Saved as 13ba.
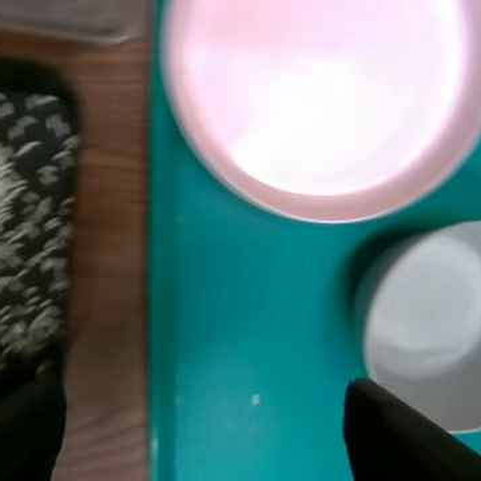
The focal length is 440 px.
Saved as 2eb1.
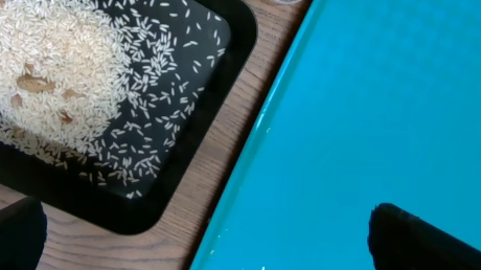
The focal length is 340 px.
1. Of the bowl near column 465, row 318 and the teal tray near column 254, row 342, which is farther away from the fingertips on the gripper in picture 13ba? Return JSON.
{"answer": "bowl"}
